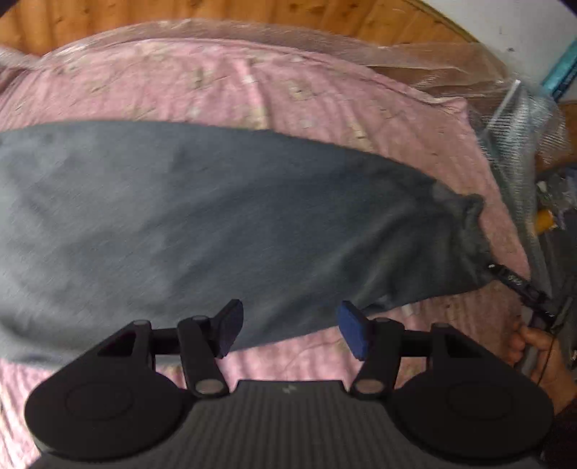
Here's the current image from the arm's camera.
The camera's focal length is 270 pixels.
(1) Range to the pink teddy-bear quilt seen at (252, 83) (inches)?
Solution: about 14.2 in
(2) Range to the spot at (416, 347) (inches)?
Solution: about 3.4 in
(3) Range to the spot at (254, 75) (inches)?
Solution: about 14.6 in
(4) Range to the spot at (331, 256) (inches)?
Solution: about 11.1 in
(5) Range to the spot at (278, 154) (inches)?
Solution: about 12.1 in
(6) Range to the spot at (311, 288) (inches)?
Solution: about 10.3 in
